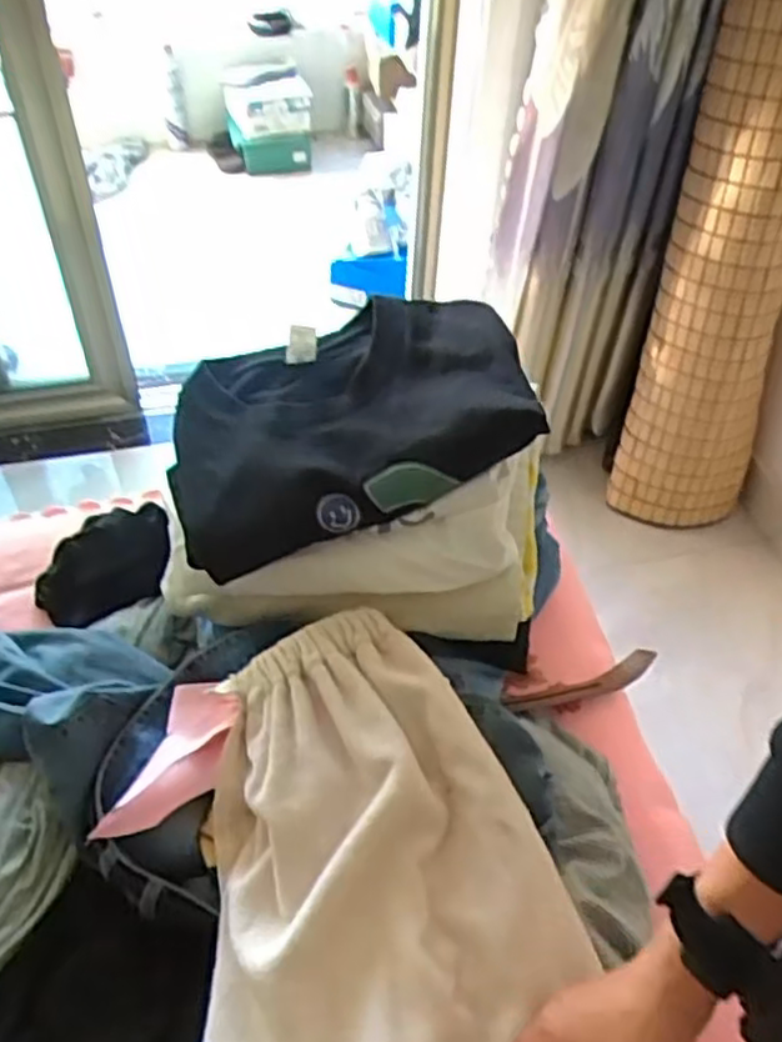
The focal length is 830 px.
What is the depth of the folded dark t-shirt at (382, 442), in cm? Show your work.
Opposite edges: (170, 488), (519, 358)
Physical size ≈ 30.9 cm
Size in the image = √((519 - 170)² + (488 - 358)²) = 372 px
Depth = focal length × physical size / size in the image = 830 × 30.9 / 372 = 68.9 cm
